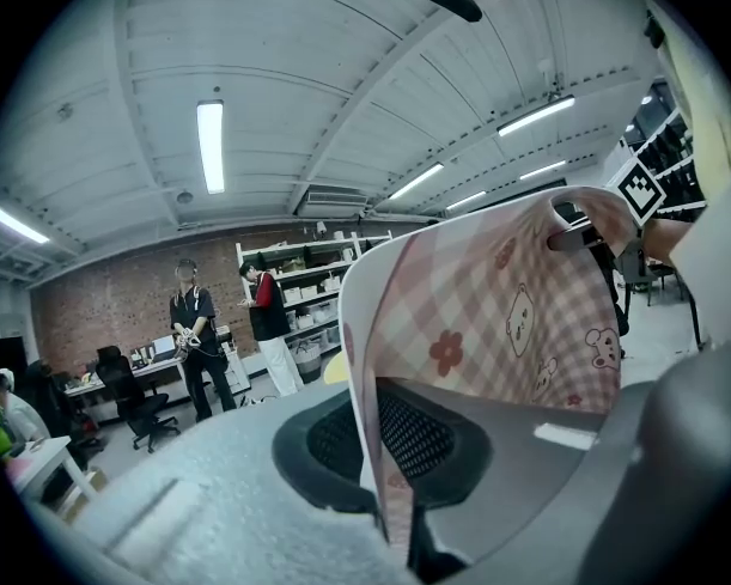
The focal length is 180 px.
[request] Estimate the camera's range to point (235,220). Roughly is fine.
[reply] 2.5 m
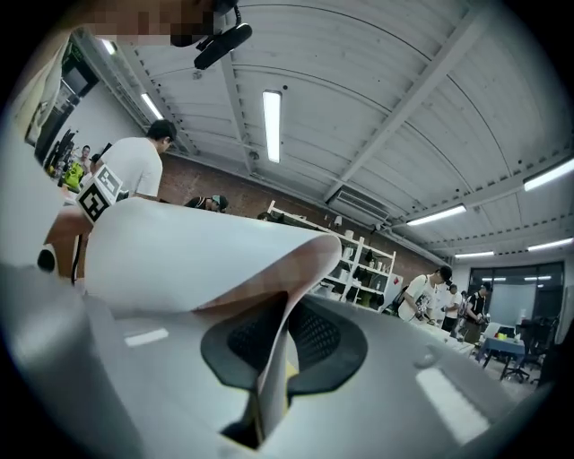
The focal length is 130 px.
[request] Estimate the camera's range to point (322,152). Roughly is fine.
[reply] 2.1 m
